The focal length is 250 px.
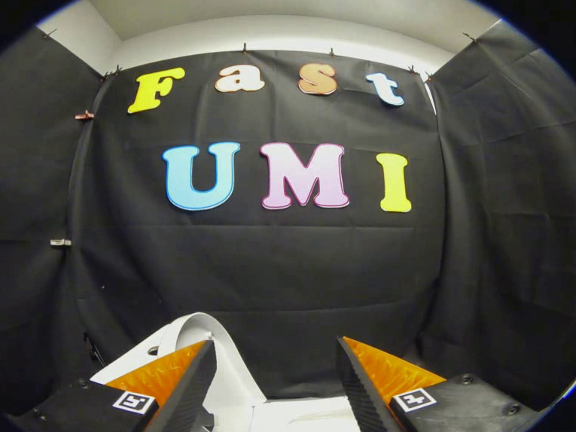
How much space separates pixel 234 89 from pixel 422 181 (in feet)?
3.31

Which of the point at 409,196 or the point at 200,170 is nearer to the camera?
the point at 200,170

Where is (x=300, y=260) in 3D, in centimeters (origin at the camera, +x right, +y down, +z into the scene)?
(4.4, 18.2, 87.8)

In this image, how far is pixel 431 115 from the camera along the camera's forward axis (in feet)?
3.69

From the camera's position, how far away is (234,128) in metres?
0.96

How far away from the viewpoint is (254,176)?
3.020 feet

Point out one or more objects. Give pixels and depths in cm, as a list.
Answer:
- black cloth wall [272,278]: 85.6 cm

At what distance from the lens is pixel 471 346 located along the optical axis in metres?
0.69

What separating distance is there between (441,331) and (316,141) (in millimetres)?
1149

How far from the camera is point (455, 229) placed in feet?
3.15

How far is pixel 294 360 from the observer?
84.4 cm

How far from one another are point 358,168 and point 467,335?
3.211 ft

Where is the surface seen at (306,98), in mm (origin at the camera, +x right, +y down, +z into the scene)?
(93, -649, 1054)

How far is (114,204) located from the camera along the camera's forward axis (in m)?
0.83

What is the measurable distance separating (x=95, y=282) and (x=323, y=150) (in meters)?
1.18

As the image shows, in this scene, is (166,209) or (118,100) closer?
(166,209)

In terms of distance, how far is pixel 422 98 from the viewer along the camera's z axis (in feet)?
3.77
